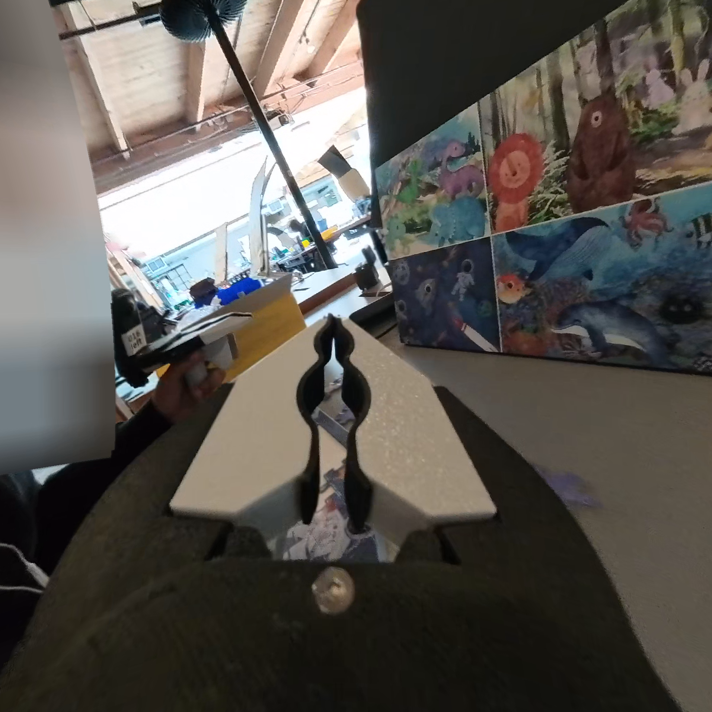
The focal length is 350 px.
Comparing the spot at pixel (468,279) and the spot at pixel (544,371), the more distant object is the spot at pixel (468,279).
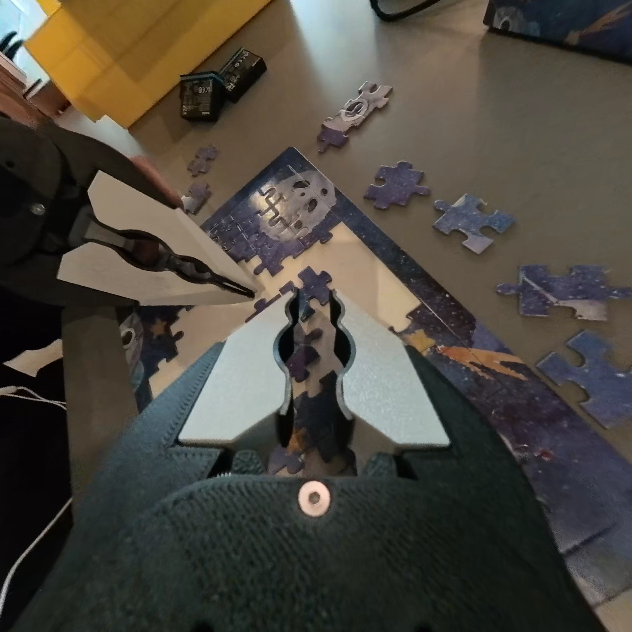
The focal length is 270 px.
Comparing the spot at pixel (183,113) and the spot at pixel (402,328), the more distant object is the spot at pixel (183,113).
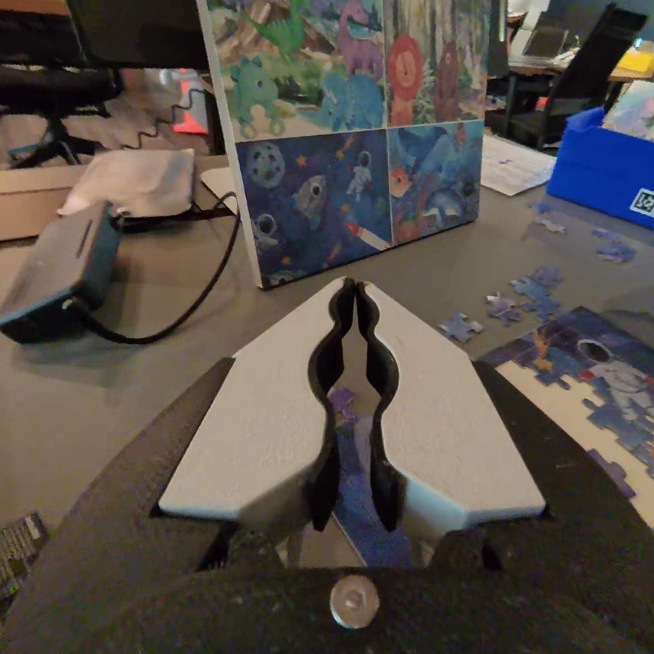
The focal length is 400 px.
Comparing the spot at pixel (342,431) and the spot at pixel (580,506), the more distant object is the spot at pixel (342,431).
